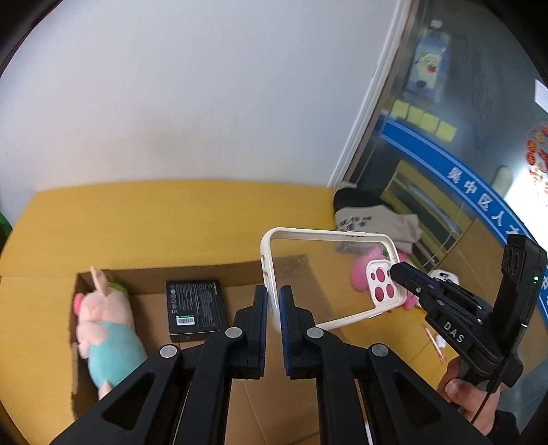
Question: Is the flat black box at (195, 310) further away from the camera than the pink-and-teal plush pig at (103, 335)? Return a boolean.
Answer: True

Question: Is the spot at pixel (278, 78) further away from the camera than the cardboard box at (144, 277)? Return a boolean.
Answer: True

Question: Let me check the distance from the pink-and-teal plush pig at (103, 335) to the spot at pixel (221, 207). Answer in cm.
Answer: ~49.8cm

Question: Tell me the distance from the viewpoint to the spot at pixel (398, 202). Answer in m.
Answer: About 0.800m.

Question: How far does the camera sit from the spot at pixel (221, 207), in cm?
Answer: Looks like 62.7cm.

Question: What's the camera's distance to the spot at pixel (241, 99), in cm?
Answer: 56.8cm or so.

